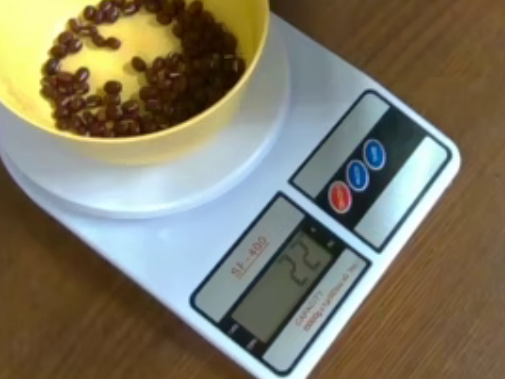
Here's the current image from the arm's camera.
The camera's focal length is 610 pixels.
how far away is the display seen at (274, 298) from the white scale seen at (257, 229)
0.034 metres.

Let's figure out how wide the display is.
0.021 metres.

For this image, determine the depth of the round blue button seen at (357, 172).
0.301 metres.

